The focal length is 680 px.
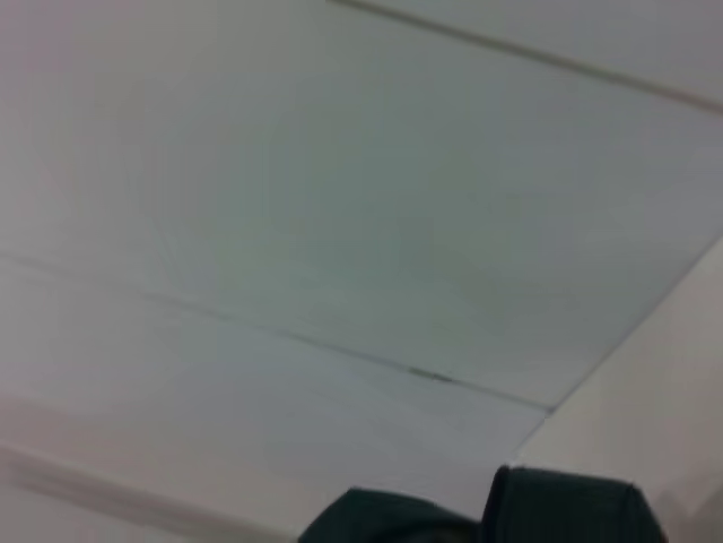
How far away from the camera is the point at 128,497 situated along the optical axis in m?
1.314

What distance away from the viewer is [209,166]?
52.0 centimetres

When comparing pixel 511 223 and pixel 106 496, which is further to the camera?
pixel 106 496

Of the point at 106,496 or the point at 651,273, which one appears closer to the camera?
the point at 651,273

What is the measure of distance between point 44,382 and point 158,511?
522 mm

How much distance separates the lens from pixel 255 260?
0.598m

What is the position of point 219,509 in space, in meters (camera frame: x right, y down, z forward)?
(-0.257, 0.405, 1.186)

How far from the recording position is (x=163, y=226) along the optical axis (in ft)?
1.935

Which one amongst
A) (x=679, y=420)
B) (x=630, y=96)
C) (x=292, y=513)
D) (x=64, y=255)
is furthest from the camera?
(x=292, y=513)

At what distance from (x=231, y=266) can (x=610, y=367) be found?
347 millimetres

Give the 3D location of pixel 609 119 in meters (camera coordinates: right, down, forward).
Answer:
(0.147, -0.095, 0.422)

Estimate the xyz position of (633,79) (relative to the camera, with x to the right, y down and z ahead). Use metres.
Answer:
(0.152, -0.112, 0.399)

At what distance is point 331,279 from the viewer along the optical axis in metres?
0.596

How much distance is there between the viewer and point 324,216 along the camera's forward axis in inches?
21.08

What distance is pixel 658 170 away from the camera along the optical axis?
44.3 cm

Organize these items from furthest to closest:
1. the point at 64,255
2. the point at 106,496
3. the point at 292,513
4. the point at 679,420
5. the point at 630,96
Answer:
the point at 106,496 → the point at 292,513 → the point at 64,255 → the point at 679,420 → the point at 630,96

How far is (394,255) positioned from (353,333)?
0.419 feet

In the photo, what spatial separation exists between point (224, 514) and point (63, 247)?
704 millimetres

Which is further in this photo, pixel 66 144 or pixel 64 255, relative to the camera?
pixel 64 255

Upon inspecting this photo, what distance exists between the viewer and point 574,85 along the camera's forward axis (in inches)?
16.10

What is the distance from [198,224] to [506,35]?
30.3cm

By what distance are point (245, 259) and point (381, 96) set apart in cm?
22.1

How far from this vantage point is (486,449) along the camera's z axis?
78.3 centimetres
